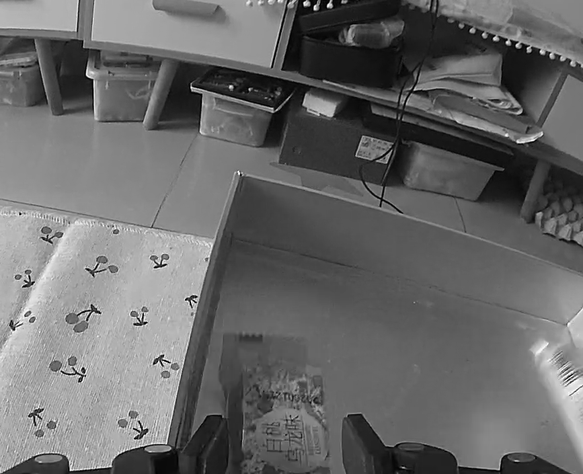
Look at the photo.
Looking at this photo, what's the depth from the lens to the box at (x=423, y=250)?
28.0 centimeters
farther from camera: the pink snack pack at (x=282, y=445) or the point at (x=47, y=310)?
the point at (x=47, y=310)
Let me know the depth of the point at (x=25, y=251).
24.3 centimeters
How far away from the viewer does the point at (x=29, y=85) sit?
95.7 centimeters
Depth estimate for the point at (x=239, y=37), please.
86.0 centimeters
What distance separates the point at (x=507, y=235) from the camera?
101.8 centimeters
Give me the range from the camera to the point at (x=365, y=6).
79.9 centimeters
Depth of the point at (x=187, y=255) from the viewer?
26.8 centimeters
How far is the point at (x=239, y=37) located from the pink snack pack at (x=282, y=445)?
82.7 centimeters
